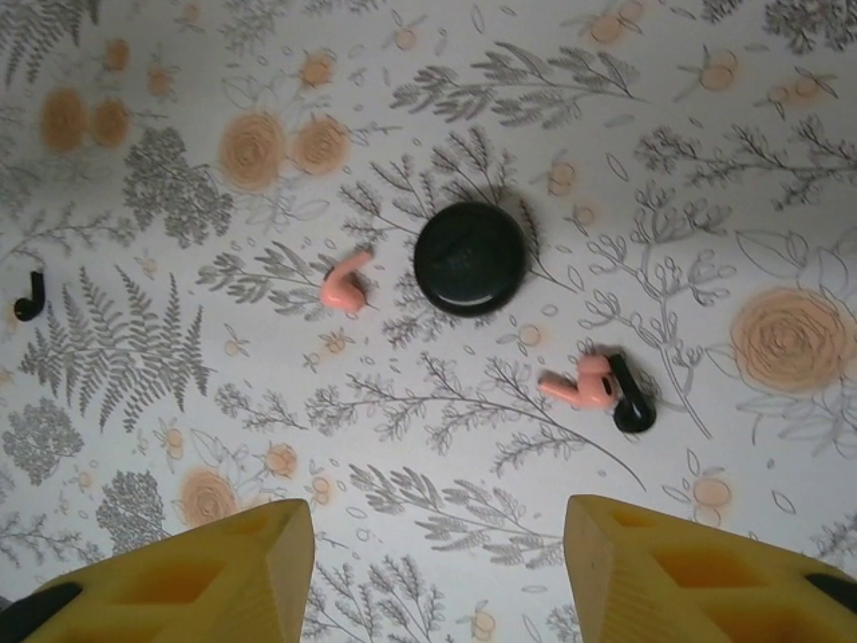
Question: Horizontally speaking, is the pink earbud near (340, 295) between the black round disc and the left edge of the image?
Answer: yes

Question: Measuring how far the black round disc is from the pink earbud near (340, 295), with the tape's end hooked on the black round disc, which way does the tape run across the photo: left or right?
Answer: left

